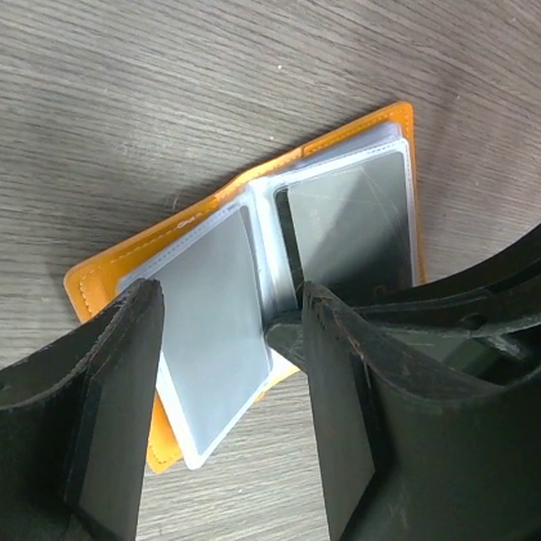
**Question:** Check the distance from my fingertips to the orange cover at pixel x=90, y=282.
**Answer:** About 0.049 m straight-line.

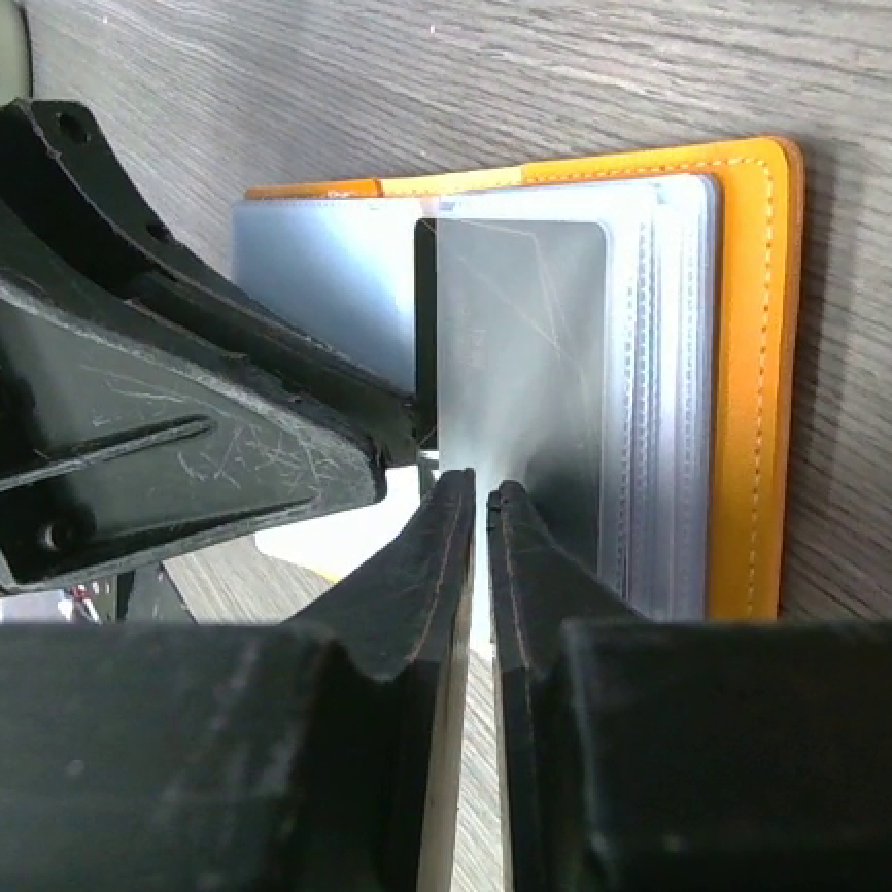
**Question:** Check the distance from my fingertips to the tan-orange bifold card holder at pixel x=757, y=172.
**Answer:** About 0.074 m straight-line.

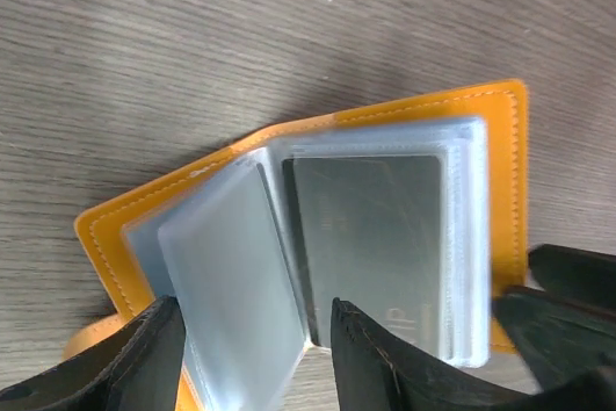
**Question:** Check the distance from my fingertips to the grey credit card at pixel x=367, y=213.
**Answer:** About 0.051 m straight-line.

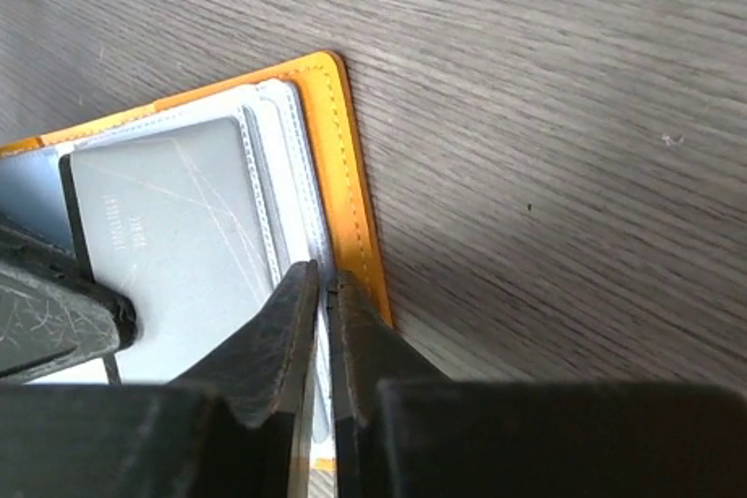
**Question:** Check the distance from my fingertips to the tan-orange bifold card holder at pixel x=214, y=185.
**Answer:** About 0.035 m straight-line.

